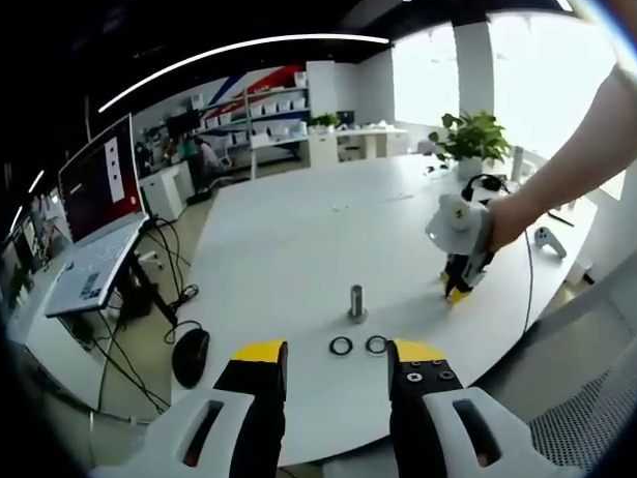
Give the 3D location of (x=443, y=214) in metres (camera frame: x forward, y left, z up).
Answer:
(0.230, -0.148, 0.030)

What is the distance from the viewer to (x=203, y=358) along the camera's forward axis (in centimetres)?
27.8

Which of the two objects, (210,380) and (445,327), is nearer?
(210,380)

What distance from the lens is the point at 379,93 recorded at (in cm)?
380.7

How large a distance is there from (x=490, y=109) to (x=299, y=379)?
2785mm

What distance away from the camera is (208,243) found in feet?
1.970

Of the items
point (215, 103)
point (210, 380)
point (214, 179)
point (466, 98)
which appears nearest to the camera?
point (210, 380)

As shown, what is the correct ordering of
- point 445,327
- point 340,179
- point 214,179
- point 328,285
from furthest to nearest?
point 214,179
point 340,179
point 328,285
point 445,327

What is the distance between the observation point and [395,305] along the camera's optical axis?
13.47 inches

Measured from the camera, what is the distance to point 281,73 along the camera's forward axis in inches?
163.21

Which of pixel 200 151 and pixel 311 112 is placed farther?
pixel 311 112

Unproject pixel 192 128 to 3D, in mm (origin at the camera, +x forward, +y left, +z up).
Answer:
(2996, 2214, 1905)

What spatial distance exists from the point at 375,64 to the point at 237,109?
329.4 centimetres

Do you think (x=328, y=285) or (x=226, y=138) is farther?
(x=226, y=138)

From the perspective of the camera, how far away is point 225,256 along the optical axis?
53.5cm

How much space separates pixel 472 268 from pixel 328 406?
272 millimetres

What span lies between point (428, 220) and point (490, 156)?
0.591m

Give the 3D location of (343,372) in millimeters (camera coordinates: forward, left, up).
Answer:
(257, -31, -182)

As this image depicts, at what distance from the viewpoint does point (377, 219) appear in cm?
59.6

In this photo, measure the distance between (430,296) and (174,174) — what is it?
150.05 inches

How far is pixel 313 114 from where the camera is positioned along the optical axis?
4.601 m

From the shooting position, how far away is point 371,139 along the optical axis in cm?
338.3

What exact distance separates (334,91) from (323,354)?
18.237ft
